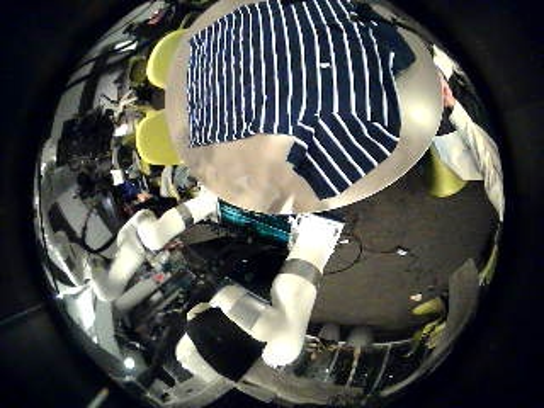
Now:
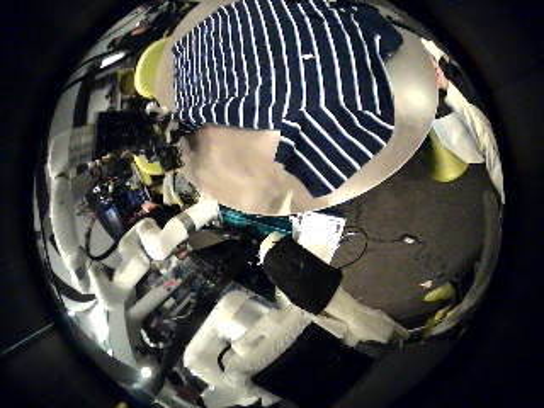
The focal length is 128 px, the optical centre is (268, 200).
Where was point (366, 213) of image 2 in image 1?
[362, 222]
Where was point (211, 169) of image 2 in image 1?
[216, 166]
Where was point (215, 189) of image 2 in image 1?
[216, 185]
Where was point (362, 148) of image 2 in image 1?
[369, 157]
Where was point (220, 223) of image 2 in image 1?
[217, 219]
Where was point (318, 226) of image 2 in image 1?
[317, 229]
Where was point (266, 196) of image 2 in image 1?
[268, 196]
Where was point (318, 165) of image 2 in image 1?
[326, 169]
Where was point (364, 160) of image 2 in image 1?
[369, 168]
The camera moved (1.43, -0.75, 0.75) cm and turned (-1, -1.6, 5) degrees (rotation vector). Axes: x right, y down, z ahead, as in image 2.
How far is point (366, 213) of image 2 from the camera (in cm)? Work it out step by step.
Match in image 1: (362, 222)
Lens distortion: too large to triangulate
Depth ≈ 87.7 cm
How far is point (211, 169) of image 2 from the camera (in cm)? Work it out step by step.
Match in image 1: (216, 166)
Lens distortion: small
With the camera's turn undone = (216, 166) rotated by (1, 1.6, -5) degrees = (217, 168)
Disparity in x = 217 - 211 = 6 px, too small to triangulate
Depth ≈ 35.6 cm
